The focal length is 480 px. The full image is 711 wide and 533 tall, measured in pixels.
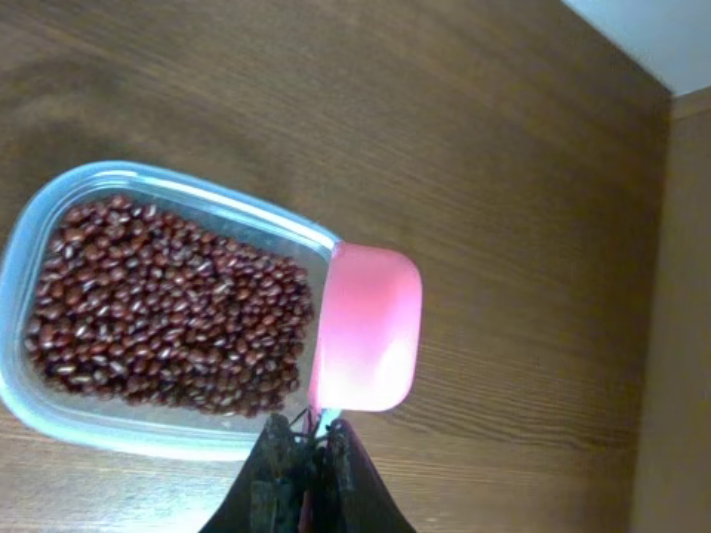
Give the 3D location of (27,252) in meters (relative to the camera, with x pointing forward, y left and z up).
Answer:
(0.170, 0.123, 0.005)

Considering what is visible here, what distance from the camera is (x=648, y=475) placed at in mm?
523

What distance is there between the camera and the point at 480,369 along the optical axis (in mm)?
406

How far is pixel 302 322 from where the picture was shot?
27.0 centimetres

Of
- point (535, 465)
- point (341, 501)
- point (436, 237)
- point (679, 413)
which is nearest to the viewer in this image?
point (341, 501)

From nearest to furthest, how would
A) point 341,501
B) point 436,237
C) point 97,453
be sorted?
1. point 341,501
2. point 97,453
3. point 436,237

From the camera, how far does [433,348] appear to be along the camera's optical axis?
0.379 meters

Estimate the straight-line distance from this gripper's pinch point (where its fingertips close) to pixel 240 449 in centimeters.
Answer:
13.8

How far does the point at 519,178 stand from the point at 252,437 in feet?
1.105

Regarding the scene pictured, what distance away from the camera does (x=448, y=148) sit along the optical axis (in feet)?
1.312

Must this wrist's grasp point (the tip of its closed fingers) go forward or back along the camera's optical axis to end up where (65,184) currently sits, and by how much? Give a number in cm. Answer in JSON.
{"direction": "forward", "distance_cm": 8.4}

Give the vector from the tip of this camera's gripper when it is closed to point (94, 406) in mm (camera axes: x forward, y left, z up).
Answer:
(101, 103, -25)

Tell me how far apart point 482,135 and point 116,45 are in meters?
0.293

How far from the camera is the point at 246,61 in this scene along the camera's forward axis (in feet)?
0.994

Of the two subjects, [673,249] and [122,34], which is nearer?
[122,34]

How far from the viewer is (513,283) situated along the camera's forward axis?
0.434 meters

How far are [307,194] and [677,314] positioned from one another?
0.452 m

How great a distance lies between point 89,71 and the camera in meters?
0.251

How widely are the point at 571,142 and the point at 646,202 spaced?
14.4 cm

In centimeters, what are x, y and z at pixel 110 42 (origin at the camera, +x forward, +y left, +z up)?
(25.7, 13.7, 12.6)

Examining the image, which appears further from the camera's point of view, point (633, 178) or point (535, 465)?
point (633, 178)

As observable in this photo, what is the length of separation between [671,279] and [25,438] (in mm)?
618

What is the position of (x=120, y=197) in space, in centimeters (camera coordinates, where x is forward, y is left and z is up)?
(20.4, 10.3, 3.0)

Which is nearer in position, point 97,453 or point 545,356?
point 97,453

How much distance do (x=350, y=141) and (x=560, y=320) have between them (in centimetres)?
27.1

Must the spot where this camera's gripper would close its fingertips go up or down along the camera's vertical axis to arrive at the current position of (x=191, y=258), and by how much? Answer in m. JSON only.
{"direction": "up", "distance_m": 0.039}

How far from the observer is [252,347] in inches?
10.00
